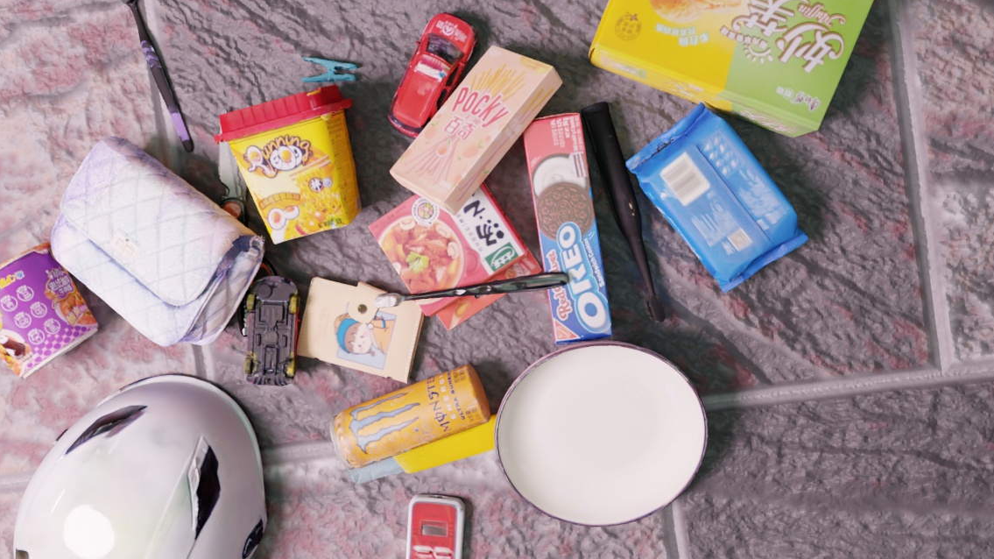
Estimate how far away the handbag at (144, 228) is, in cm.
75.5
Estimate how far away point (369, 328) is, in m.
0.78
